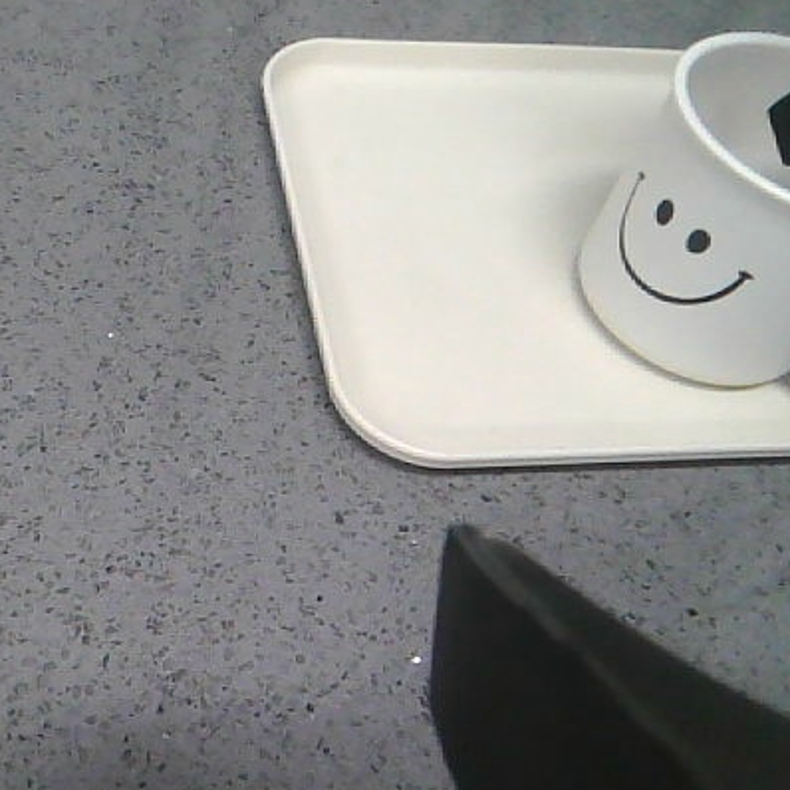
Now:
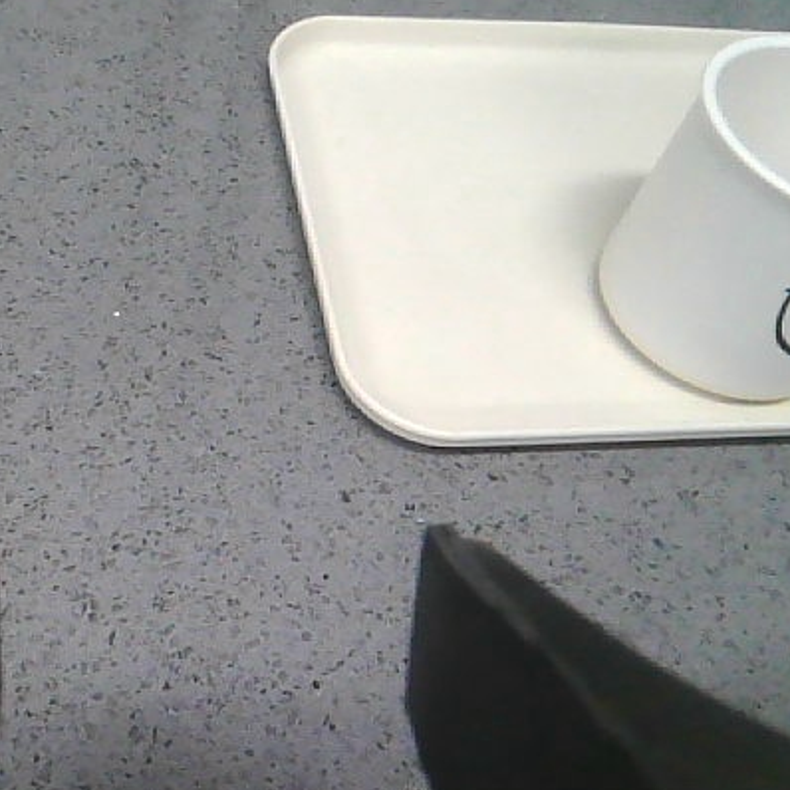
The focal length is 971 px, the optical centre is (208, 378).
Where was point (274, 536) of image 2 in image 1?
[268, 558]
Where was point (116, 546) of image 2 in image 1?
[109, 568]
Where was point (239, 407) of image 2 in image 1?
[233, 428]
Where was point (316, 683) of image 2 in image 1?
[310, 706]
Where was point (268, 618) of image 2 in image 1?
[262, 640]
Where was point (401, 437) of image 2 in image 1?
[395, 458]
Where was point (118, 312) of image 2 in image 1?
[112, 333]
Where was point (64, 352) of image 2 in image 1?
[58, 373]
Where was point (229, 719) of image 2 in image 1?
[223, 742]
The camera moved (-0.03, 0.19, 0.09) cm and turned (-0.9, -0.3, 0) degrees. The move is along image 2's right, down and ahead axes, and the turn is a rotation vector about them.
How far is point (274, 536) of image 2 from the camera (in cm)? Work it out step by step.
In image 1: (268, 558)
Lens distortion: small
Corrected for the turn = (268, 558) rotated by (0.9, 0.3, 0) degrees = (273, 542)
Parallax in y = 542 - 536 = 6 px, too small to triangulate
Depth by eye: about 29.2 cm
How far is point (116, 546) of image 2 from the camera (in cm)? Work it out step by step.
In image 1: (109, 568)
Lens distortion: small
Corrected for the turn = (109, 568) rotated by (0.9, 0.3, 0) degrees = (114, 552)
Parallax in y = 552 - 546 = 6 px, too small to triangulate
Depth by eye: about 28.4 cm
